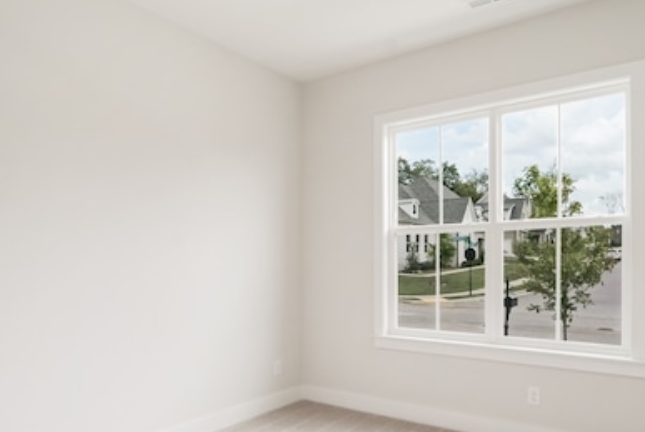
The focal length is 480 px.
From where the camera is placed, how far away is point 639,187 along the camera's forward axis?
8.80ft

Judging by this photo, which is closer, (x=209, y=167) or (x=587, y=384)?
(x=587, y=384)

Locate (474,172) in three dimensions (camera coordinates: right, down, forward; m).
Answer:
(1.14, -0.32, 3.53)

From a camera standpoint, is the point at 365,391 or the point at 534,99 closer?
the point at 534,99

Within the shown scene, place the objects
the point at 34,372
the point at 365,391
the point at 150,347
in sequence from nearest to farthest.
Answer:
the point at 34,372 → the point at 150,347 → the point at 365,391

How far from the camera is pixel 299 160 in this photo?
4.41 meters

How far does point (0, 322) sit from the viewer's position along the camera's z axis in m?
2.57

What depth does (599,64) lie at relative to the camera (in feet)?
9.45

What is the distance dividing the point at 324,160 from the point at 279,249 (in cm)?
87

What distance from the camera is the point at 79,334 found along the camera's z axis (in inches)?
112

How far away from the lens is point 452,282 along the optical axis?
358cm

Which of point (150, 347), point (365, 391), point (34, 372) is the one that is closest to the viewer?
point (34, 372)

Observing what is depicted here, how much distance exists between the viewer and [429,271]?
12.2 ft

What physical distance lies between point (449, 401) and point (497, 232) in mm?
1270

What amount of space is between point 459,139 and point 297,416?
2484 mm

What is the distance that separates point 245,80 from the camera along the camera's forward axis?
3.96 m

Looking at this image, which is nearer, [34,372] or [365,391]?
[34,372]

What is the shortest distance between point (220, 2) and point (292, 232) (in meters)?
1.88

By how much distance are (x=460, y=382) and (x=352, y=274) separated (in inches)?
48.9

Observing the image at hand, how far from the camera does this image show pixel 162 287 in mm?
3284

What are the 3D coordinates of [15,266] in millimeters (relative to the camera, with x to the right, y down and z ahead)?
(-1554, 265, 2636)

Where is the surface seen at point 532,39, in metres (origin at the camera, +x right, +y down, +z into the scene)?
(1.40, -1.17, 3.17)

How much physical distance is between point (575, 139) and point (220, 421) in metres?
3.14
